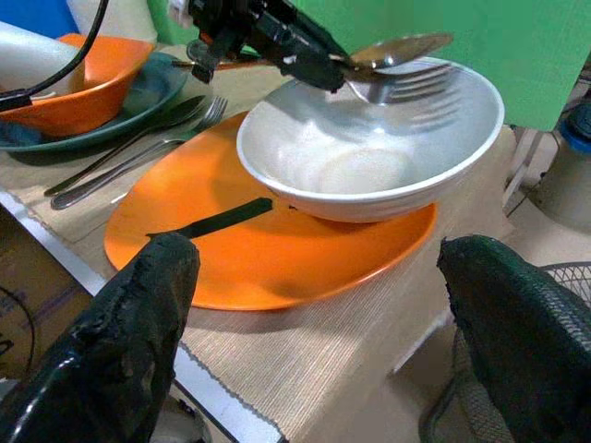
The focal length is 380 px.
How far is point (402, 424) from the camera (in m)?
0.763
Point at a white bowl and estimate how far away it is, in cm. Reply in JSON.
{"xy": [347, 159], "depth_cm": 26.9}
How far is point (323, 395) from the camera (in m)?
0.177
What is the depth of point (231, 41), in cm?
23.5
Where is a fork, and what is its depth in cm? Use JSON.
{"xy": [66, 198], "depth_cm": 30.2}
